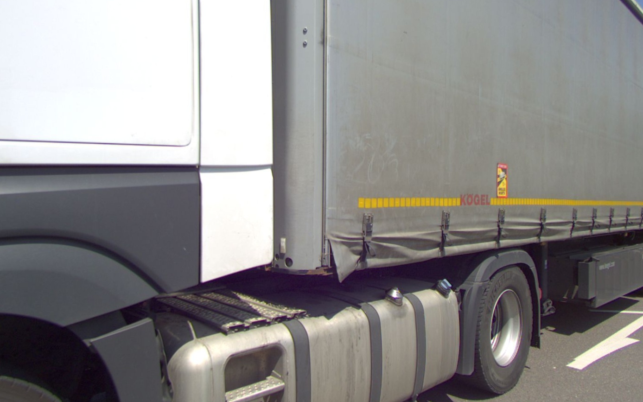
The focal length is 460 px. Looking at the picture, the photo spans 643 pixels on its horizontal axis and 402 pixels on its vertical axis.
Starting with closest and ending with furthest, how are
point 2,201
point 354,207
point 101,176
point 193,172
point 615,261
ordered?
point 2,201, point 101,176, point 193,172, point 354,207, point 615,261

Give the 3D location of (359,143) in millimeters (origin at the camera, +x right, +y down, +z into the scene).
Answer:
(183, -272, 2299)

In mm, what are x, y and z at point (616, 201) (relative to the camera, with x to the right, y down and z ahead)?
(3573, 6, 5968)

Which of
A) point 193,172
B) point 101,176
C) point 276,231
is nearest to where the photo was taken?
point 101,176

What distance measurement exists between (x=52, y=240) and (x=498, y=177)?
10.1ft

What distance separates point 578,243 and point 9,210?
7235 millimetres

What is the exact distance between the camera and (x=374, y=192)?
2.51 meters

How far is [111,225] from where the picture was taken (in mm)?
1462

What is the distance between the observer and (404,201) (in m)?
2.65

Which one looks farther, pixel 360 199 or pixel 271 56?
pixel 360 199

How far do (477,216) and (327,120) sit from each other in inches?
67.4

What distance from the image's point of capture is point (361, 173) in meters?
2.32

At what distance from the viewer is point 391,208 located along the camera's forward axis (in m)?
2.76

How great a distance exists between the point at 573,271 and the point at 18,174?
5.90 meters

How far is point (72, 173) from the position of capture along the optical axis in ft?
4.65

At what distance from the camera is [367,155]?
2.46 meters

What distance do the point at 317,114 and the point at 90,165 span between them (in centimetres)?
96

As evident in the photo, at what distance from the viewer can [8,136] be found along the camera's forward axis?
1286mm

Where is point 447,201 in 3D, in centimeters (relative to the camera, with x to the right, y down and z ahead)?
(78, 0, 296)

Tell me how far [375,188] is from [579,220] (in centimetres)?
320

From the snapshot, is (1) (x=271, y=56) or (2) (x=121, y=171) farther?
(1) (x=271, y=56)

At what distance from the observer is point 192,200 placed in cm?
164

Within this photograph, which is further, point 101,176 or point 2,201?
point 101,176
